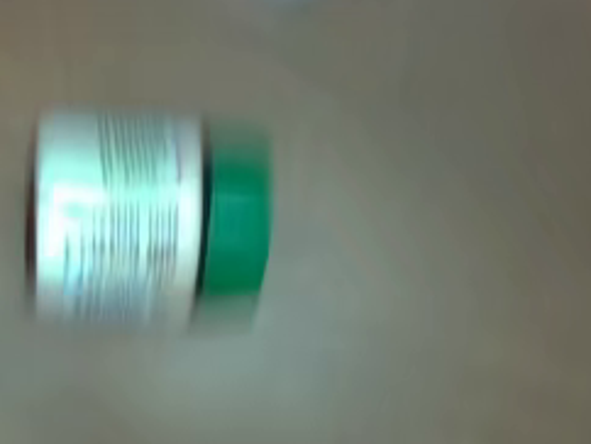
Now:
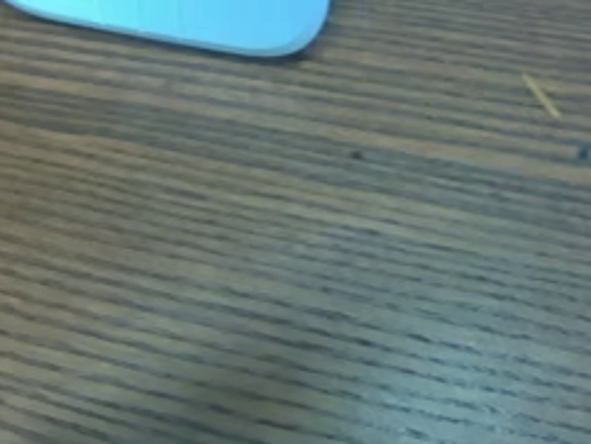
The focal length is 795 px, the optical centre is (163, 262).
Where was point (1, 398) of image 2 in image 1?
[91, 44]
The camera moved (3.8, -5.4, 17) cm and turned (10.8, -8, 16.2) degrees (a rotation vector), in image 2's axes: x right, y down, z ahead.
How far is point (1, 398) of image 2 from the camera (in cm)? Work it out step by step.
Same point in image 1: (91, 44)
Lens distortion: small
With the camera's turn undone = (91, 44) rotated by (-10.8, 8, -16.2) degrees = (166, 210)
Shift in y = 210 - 398 = -188 px
Pixels from centre = 210 - 262 = -52 px
Depth = (focal length × move down - pixels from centre × move ahead) / shift = (795 × (-5.4) - (-52) × 17) / (-188) = (-4293 - (-884)) / (-188) = -3409 / (-188) = 18.1 cm
